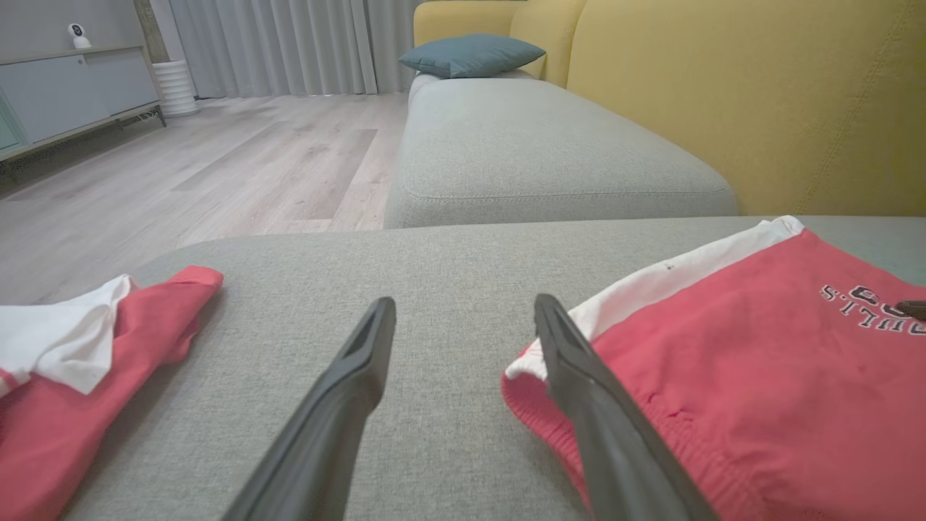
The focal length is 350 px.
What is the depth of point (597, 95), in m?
1.116
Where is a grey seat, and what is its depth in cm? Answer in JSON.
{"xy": [454, 464], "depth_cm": 15.2}
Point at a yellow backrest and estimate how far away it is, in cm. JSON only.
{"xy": [776, 82], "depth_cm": 51.3}
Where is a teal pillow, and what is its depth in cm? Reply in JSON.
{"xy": [474, 55], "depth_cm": 141.9}
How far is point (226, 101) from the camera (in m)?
3.085
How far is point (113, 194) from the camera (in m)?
1.369
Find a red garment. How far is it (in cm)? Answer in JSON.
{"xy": [767, 364], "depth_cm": 15.1}
